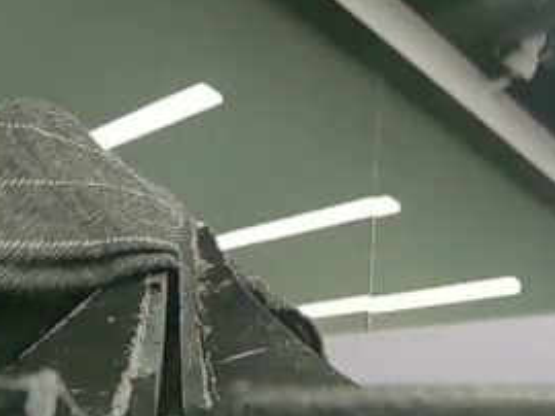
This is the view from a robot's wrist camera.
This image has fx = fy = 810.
From the viewpoint of this photo, point (146,276) is 0.12 m away.
The photo places point (494,75) at a depth of 2.96 m.
The range from the camera to point (514,408) is 0.04 m.
The nearer to the camera, of point (107,295) and point (502,3), is point (107,295).
In camera coordinates, point (463,48) has a depth of 2.86 m.
